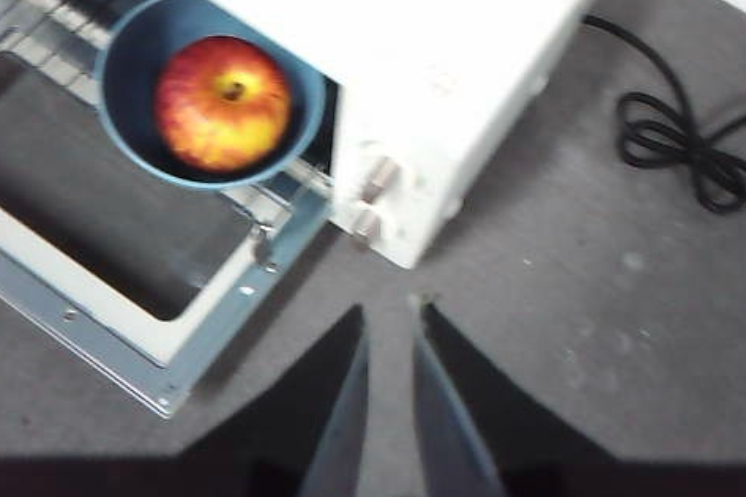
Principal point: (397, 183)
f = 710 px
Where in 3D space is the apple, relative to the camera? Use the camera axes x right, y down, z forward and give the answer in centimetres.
[-9.3, -4.7, 37.5]

